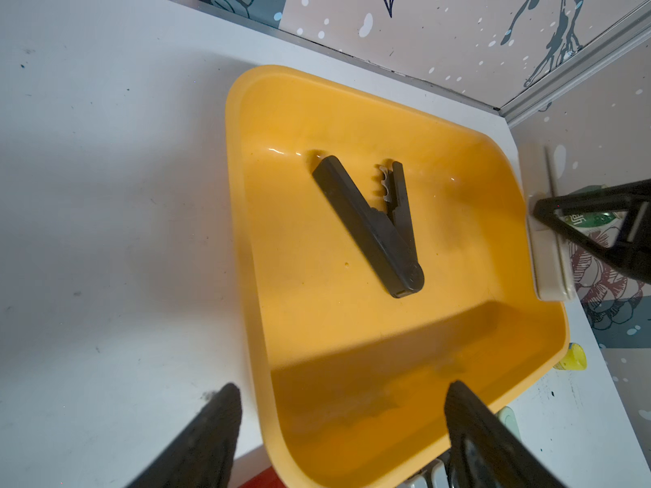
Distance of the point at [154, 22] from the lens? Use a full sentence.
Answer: The point at [154, 22] appears at a camera distance of 23.3 centimeters.
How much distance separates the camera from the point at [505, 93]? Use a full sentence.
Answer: Along the camera's viewing axis, the point at [505, 93] is 56.5 centimeters out.
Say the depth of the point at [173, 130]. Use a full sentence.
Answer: The photo places the point at [173, 130] at a depth of 21.5 centimeters.
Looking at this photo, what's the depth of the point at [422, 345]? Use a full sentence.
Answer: In this image, the depth of the point at [422, 345] is roughly 26.7 centimeters.
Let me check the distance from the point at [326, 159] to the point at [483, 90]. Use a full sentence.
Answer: The estimated distance from the point at [483, 90] to the point at [326, 159] is 49.6 centimeters.
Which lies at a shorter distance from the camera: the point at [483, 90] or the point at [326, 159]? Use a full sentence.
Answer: Of the point at [483, 90] and the point at [326, 159], the shallower in depth is the point at [326, 159].
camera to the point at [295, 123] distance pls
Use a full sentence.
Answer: From the lens, the point at [295, 123] is about 22.8 centimeters away.
